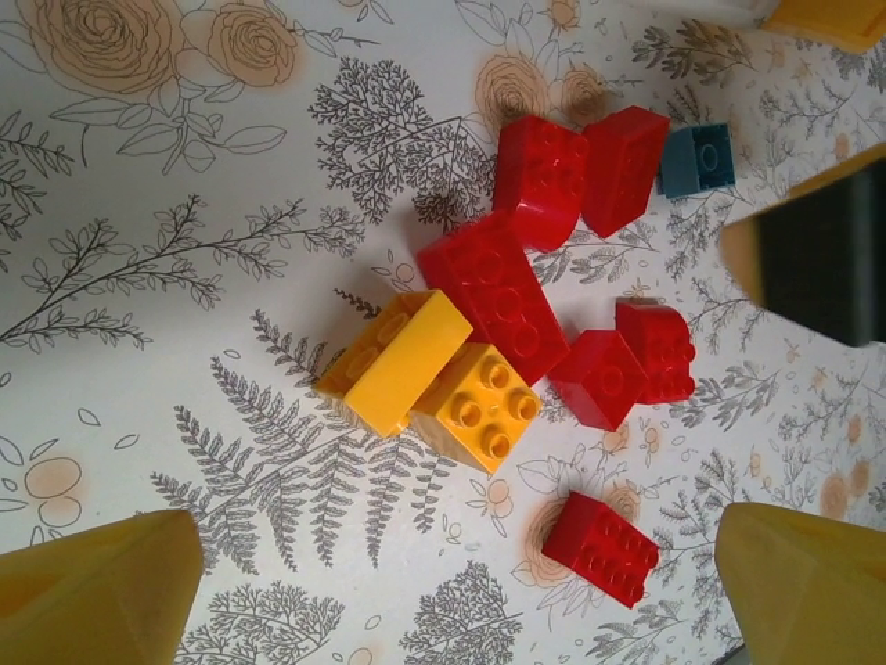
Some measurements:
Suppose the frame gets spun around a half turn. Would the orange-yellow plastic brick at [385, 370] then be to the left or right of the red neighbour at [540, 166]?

right

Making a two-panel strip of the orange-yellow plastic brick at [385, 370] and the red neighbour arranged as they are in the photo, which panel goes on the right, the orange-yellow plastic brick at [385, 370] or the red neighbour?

the red neighbour

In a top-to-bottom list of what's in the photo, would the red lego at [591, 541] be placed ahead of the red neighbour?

no

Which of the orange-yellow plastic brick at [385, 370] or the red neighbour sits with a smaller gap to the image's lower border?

the orange-yellow plastic brick

